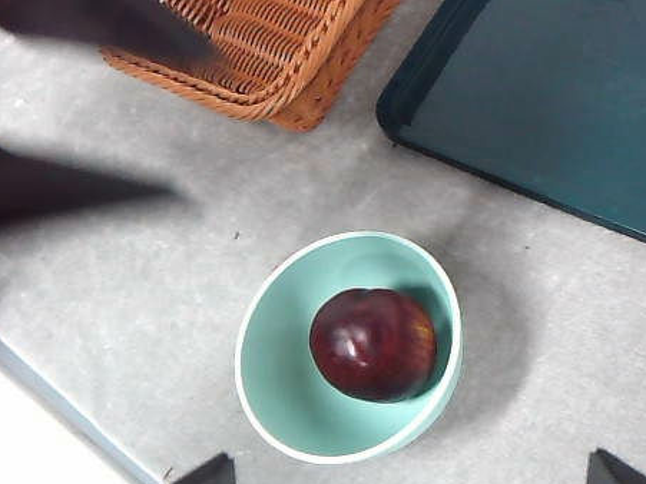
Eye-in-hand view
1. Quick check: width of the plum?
2.5 inches
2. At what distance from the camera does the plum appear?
12.0 inches
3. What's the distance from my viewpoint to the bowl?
13.2 inches
